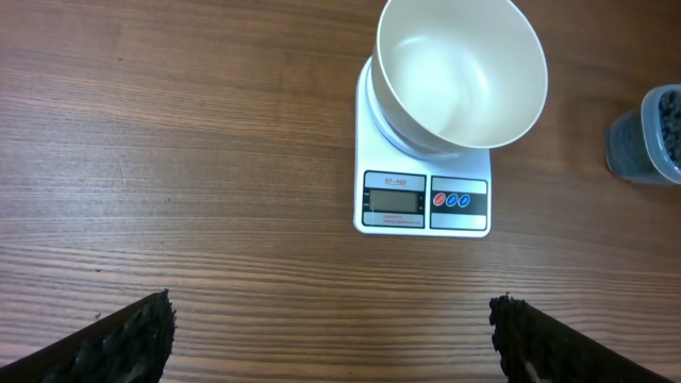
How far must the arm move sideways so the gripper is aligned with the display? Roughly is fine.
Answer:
Right 46 millimetres.
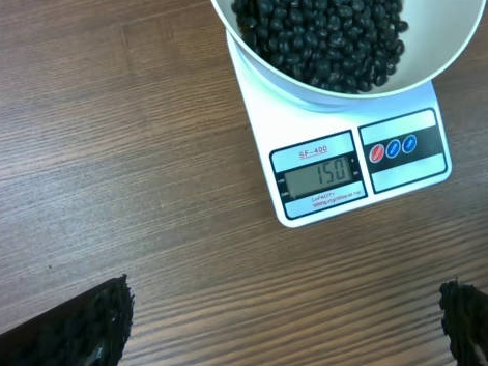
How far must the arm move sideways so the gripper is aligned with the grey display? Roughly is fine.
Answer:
Right 18 millimetres.
